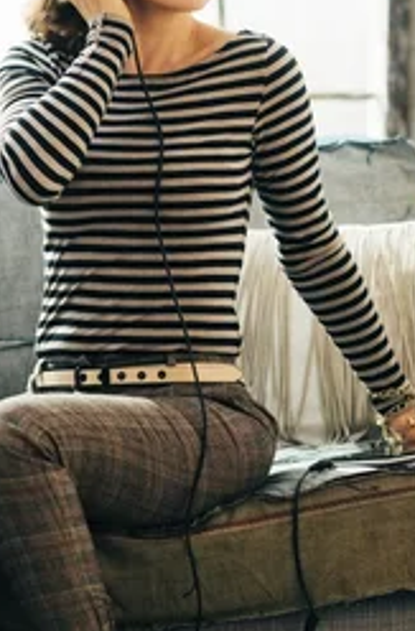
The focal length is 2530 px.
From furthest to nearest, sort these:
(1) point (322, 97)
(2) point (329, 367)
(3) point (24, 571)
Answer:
(1) point (322, 97) > (2) point (329, 367) > (3) point (24, 571)

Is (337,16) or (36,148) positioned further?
(337,16)

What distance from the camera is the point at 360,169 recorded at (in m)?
3.93

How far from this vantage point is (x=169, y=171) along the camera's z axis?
10.5ft

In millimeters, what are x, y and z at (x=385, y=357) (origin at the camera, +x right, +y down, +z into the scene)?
(239, 56, 3387)

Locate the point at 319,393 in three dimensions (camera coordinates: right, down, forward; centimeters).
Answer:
(16, 11, 367)

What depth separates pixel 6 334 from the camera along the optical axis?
373 centimetres

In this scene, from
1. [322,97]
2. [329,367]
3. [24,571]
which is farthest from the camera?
[322,97]

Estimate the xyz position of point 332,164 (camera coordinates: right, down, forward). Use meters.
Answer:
(0.19, -0.23, 3.92)

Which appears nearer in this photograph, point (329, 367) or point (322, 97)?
point (329, 367)

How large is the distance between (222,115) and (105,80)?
0.58ft

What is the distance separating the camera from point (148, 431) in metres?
3.05

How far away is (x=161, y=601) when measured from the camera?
3097 millimetres

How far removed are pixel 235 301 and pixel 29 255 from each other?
486 millimetres

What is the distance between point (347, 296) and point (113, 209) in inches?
14.2

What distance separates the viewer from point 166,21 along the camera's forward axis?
3284mm

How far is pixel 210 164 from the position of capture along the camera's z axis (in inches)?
127

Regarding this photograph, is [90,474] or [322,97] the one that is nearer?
[90,474]

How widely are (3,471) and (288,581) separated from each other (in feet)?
1.43

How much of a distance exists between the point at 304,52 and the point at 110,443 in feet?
6.76

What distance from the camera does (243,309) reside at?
3694mm

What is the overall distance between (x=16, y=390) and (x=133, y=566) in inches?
27.3

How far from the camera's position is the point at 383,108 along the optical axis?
488 cm
